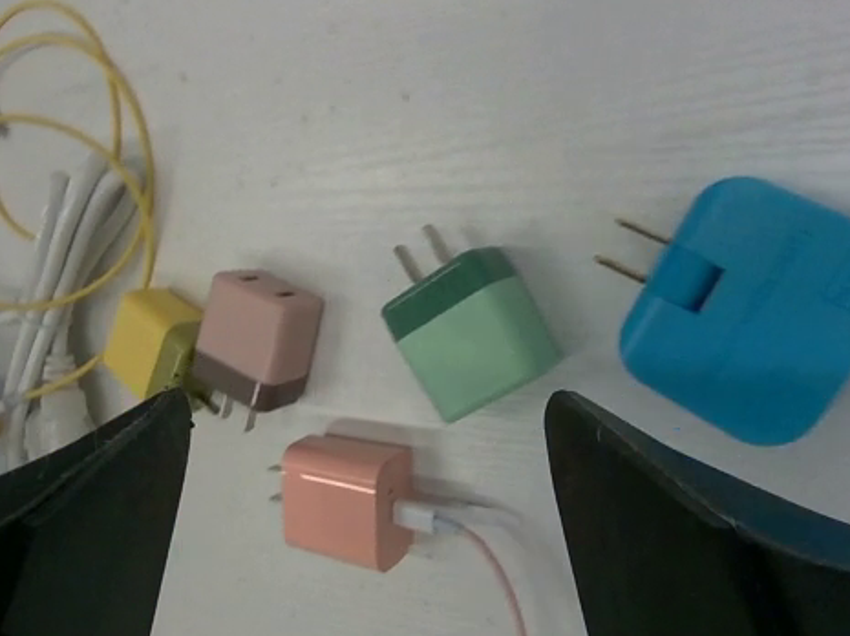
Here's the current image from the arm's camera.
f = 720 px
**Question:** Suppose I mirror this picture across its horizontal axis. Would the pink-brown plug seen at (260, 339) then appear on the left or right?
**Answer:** left

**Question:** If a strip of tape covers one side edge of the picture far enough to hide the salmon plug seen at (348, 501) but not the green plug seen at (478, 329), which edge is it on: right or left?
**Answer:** left

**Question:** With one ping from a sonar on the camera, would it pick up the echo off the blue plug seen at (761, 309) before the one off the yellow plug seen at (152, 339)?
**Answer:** yes

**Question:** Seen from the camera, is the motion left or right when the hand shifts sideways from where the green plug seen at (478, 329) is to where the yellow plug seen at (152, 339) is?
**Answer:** left

